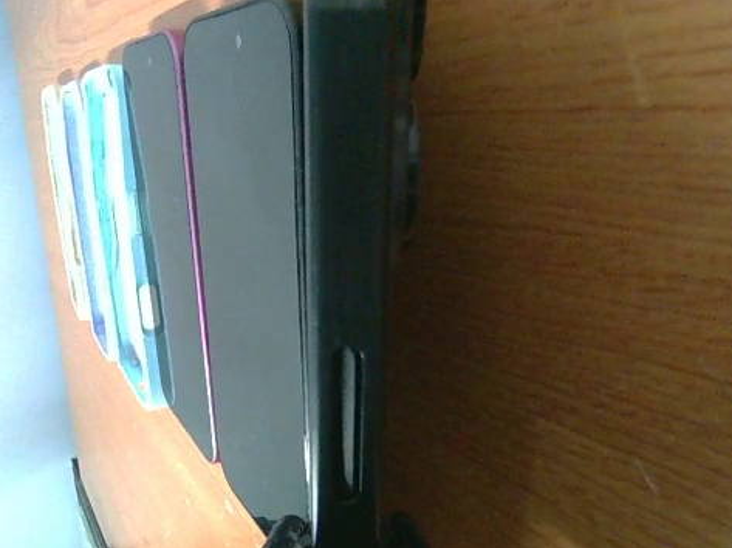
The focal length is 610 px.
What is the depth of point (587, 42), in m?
0.073
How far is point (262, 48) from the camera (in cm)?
12.4
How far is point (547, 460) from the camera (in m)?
0.091
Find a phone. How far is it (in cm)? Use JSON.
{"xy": [153, 58], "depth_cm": 19.1}
